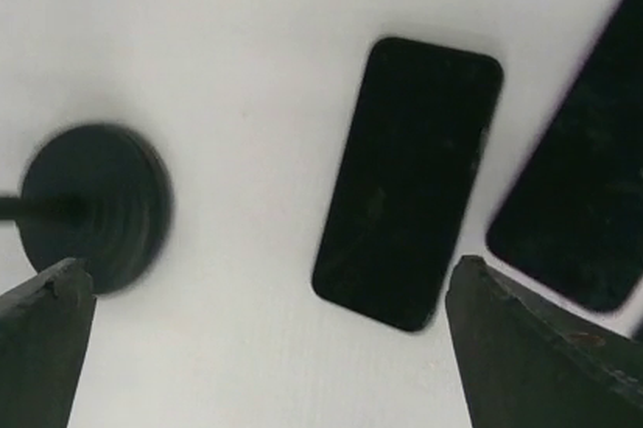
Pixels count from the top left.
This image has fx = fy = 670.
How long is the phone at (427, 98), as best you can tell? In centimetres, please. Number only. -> 14.6
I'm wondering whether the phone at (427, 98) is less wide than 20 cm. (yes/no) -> yes
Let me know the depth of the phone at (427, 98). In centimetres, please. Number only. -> 34.2
